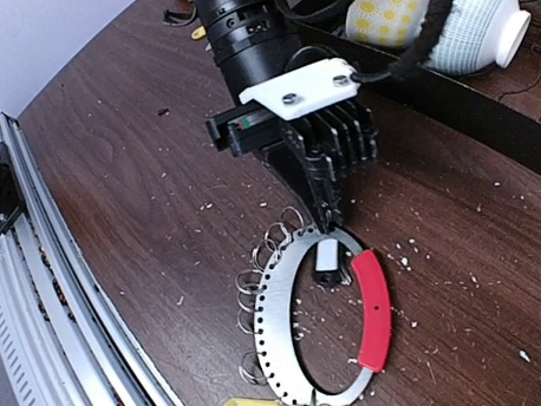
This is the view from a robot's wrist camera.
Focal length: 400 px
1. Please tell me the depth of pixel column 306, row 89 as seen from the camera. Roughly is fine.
Roughly 7 inches from the viewpoint.
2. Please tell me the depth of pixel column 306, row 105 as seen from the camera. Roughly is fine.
Roughly 7 inches from the viewpoint.
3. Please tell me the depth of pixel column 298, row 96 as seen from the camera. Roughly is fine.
Roughly 7 inches from the viewpoint.
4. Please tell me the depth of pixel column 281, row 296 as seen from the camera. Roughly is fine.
Roughly 11 inches from the viewpoint.
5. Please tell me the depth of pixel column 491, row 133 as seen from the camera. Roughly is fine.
Roughly 10 inches from the viewpoint.
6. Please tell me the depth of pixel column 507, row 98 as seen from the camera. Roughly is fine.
Roughly 11 inches from the viewpoint.
